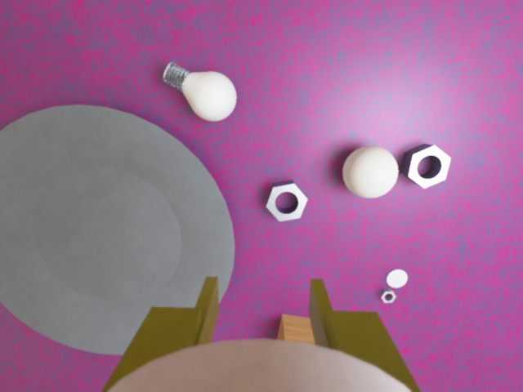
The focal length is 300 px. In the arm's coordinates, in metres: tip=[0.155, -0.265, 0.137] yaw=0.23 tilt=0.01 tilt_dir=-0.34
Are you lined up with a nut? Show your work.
Nut: at (290, 210)
Where the gripper would land: (264, 187)
Error right in the image ≈ 0.026 m
Error up in the image ≈ -0.017 m
Image right, in the arm's axes = (cos(yaw), sin(yaw)) = (cos(0.23), sin(0.23)) = (0.974, 0.228)
Image up, in the arm's axes = (-sin(yaw), cos(yaw)) = (-0.228, 0.974)
Move = error right × image right + error up × image up = 0.026 × (0.974, 0.228) + (-0.017) × (-0.228, 0.974) = (0.029, -0.011) m
New position = tip + move = (0.155, -0.265) + (0.029, -0.011) = (0.184, -0.276) m
Length of the move = √(0.029² + (-0.011)²) = 0.031 m
Lined up (within 0.02 m)? 0.031 ≥ 0.02, so no
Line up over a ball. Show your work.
Ball: at (370, 171)
Where the gripper would land: (264, 187)
Error right in the image ≈ 0.082 m
Error up in the image ≈ 0.025 m
Image right, in the arm's axes = (cos(yaw), sin(yaw)) = (cos(0.23), sin(0.23)) = (0.974, 0.228)
Image up, in the arm's axes = (-sin(yaw), cos(yaw)) = (-0.228, 0.974)
Move = error right × image right + error up × image up = 0.082 × (0.974, 0.228) + 0.025 × (-0.228, 0.974) = (0.074, 0.043) m
New position = tip + move = (0.155, -0.265) + (0.074, 0.043) = (0.229, -0.222) m
Length of the move = √(0.074² + 0.043²) = 0.086 m
Lined up already (within 0.02 m)? 0.086 ≥ 0.02, so no
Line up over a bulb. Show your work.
Bulb: at (204, 91)
Where the gripper would land: (264, 187)
Error right in the image ≈ -0.045 m
Error up in the image ≈ 0.083 m
Image right, in the arm's axes = (cos(yaw), sin(yaw)) = (cos(0.23), sin(0.23)) = (0.974, 0.228)
Image up, in the arm's axes = (-sin(yaw), cos(yaw)) = (-0.228, 0.974)
Move = error right × image right + error up × image up = -0.045 × (0.974, 0.228) + 0.083 × (-0.228, 0.974) = (-0.063, 0.071) m
New position = tip + move = (0.155, -0.265) + (-0.063, 0.071) = (0.092, -0.194) m
Length of the move = √((-0.063)² + 0.071²) = 0.095 m
Lined up already (within 0.02 m)? 0.095 ≥ 0.02, so no
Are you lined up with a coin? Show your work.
Coin: at (397, 277)
Where the gripper would land: (264, 187)
Error right in the image ≈ 0.134 m
Error up in the image ≈ -0.090 m
Image right, in the arm's axes = (cos(yaw), sin(yaw)) = (cos(0.23), sin(0.23)) = (0.974, 0.228)
Image up, in the arm's axes = (-sin(yaw), cos(yaw)) = (-0.228, 0.974)
Move = error right × image right + error up × image up = 0.134 × (0.974, 0.228) + (-0.090) × (-0.228, 0.974) = (0.151, -0.057) m
New position = tip + move = (0.155, -0.265) + (0.151, -0.057) = (0.306, -0.322) m
Length of the move = √(0.151² + (-0.057)²) = 0.161 m
Lined up (within 0.02 m)? 0.161 ≥ 0.02, so no
